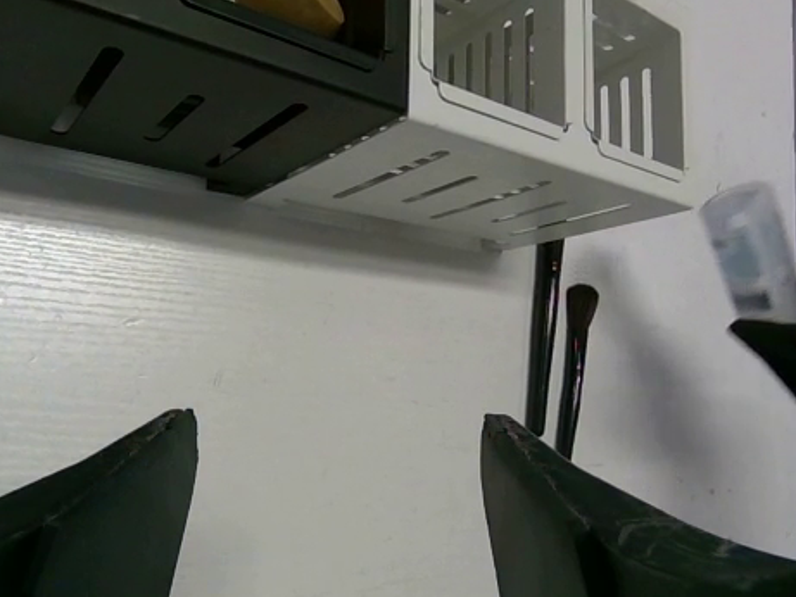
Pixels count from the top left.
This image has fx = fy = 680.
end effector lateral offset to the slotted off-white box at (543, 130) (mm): right: 78
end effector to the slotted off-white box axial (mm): 161
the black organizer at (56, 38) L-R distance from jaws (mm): left: 80
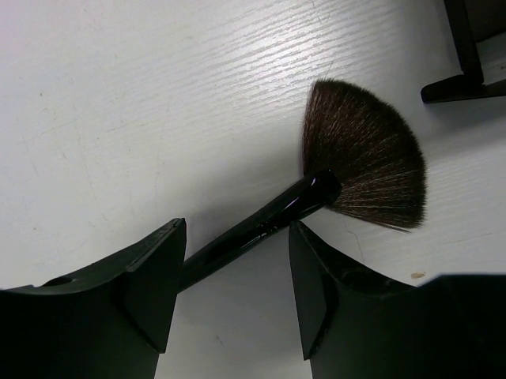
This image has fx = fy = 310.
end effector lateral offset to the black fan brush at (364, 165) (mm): right: 59
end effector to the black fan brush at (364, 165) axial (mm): 18
